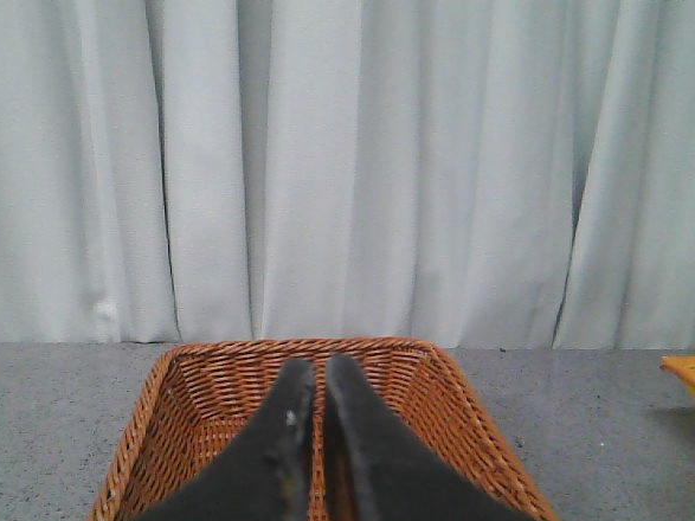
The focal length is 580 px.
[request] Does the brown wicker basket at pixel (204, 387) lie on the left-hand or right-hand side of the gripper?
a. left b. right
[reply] a.
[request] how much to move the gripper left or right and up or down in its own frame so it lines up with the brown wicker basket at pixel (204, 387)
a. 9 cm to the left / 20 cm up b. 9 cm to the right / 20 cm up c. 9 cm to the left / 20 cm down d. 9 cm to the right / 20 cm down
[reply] c.
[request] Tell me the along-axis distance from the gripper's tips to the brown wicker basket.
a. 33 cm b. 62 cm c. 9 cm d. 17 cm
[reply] a.
